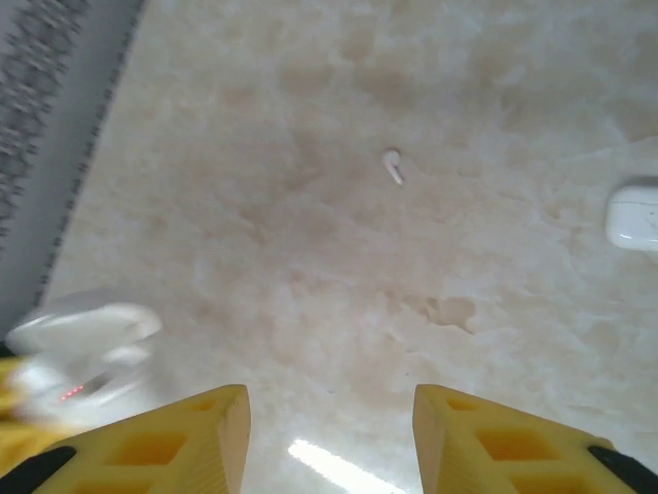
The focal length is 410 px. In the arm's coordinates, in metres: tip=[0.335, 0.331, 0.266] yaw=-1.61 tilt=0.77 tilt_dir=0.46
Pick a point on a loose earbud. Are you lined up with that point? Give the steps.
Loose earbud: pixel (391, 166)
Going straight down, the gripper lands at: (465, 355)
Error right in the picture ≈ -0.052 m
Error up in the picture ≈ 0.166 m
Picture right, in the arm's axes = (cos(yaw), sin(yaw)) = (cos(-1.61), sin(-1.61)) = (-0.039, -0.999)
Picture up, in the arm's axes = (-sin(yaw), cos(yaw)) = (0.999, -0.039)
Move = error right × picture right + error up × picture up = -0.052 × (-0.039, -0.999) + 0.166 × (0.999, -0.039) = (0.168, 0.045) m
New position = tip + move = (0.335, 0.331) + (0.168, 0.045) = (0.503, 0.376) m
Distance to move = √(0.168² + 0.045²) = 0.174 m
Lined up (within 0.02 m)? 0.174 ≥ 0.02, so no
